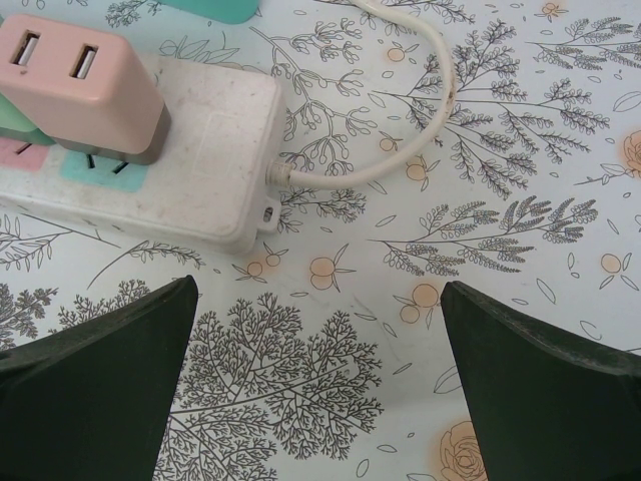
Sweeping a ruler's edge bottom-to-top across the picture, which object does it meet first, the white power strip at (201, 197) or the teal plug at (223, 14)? The white power strip
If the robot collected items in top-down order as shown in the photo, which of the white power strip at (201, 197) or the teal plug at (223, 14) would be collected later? The white power strip
